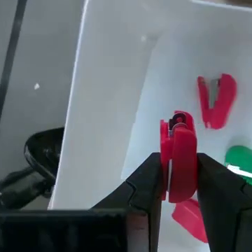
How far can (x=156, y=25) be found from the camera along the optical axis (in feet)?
0.596

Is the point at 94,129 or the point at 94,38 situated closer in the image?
the point at 94,38

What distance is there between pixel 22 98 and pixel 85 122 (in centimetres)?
162.1

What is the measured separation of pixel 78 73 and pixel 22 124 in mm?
1659

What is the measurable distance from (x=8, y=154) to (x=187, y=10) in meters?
1.868

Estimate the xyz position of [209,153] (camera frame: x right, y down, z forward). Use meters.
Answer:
(0.069, 0.022, 0.179)

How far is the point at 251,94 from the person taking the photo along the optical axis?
0.158 meters

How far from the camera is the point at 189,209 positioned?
17.0 centimetres

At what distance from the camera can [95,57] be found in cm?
14.6

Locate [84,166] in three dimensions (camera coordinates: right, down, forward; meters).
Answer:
(-0.030, 0.031, 0.176)

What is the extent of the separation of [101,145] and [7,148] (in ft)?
5.906

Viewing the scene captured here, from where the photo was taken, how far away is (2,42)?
1.678 metres

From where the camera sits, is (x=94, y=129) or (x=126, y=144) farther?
(x=126, y=144)

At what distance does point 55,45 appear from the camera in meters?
1.435

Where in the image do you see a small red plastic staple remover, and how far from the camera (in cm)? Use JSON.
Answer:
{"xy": [178, 165], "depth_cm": 8.6}

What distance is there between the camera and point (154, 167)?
0.281 feet

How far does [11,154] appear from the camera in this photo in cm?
176.2

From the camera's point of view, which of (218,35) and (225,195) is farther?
(218,35)
